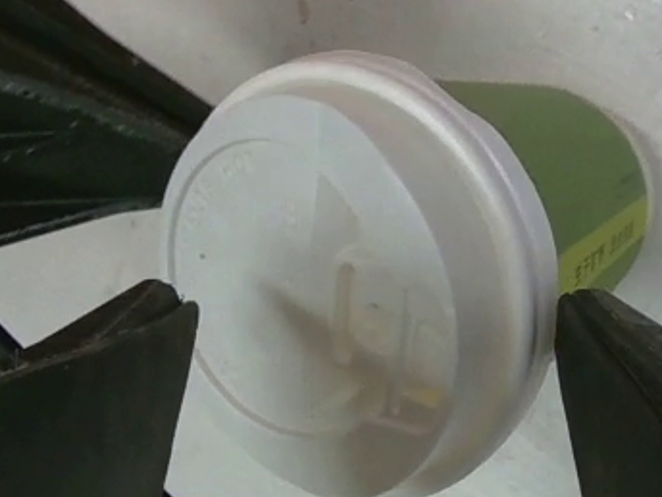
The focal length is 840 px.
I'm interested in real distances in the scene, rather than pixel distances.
The spot at pixel (599,386) to the spot at pixel (156,287), how far? Best guess: 2.8 in.
Say the depth of the spot at pixel (24,54). The camera is 6.8 in from the spot at pixel (24,54).
Depth estimate for the spot at pixel (33,486), please. The spot at pixel (33,486) sits about 3.5 in away.
Estimate how far the spot at pixel (24,54) lies from the spot at pixel (470,349) in the physical scene. Best guess: 4.3 in.
